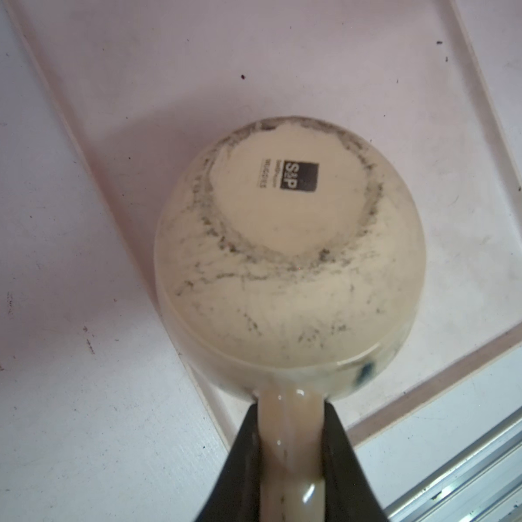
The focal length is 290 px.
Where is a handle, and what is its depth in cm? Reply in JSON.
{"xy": [290, 408], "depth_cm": 7.5}
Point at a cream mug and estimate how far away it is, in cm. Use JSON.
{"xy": [290, 243], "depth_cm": 7.6}
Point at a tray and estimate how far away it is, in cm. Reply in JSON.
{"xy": [157, 75], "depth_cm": 19.0}
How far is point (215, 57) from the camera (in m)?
0.195
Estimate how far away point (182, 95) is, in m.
0.193
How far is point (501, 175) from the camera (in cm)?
22.4
